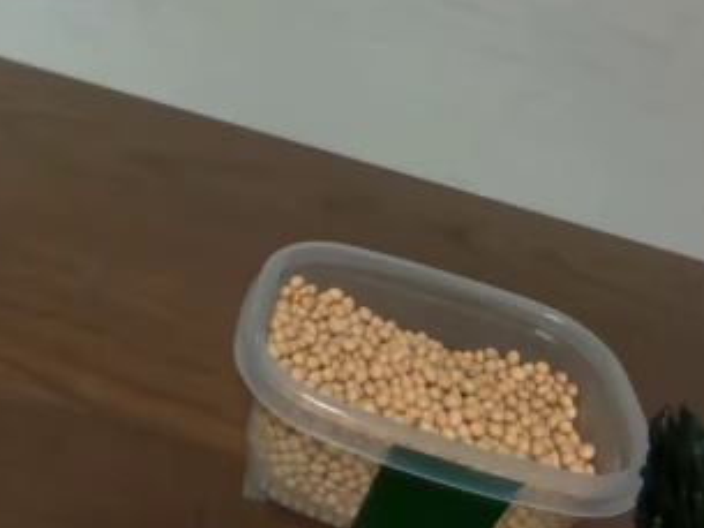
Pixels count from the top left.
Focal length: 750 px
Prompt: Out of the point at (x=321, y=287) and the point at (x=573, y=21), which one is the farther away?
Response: The point at (x=573, y=21)

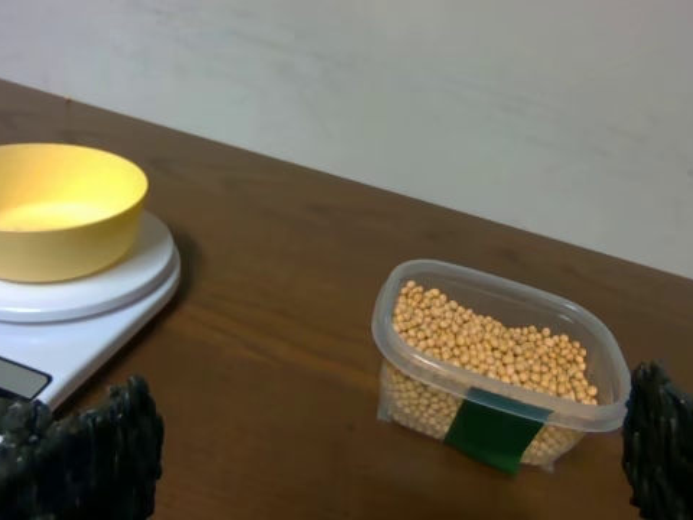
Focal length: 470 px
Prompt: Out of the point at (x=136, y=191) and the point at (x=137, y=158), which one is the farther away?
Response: The point at (x=137, y=158)

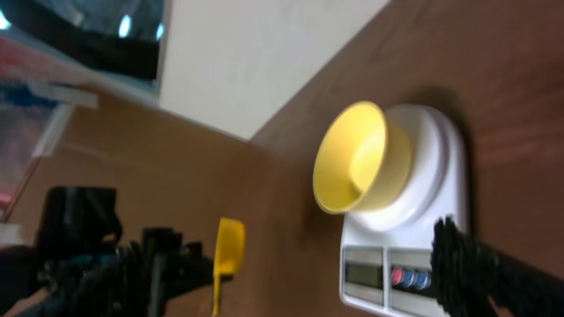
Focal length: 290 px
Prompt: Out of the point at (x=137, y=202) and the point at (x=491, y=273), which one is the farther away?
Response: The point at (x=137, y=202)

